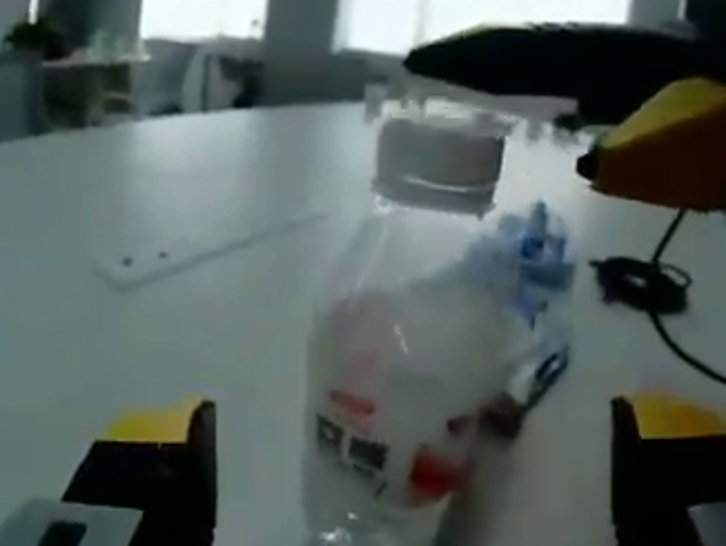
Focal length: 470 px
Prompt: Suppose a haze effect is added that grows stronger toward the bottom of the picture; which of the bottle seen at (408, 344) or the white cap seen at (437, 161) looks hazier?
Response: the bottle

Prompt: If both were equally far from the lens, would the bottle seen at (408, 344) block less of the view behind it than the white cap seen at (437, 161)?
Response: no

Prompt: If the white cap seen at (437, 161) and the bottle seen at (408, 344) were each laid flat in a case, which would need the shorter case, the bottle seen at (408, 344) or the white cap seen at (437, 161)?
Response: the white cap

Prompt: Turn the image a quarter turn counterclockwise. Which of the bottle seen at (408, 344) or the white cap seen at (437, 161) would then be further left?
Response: the white cap

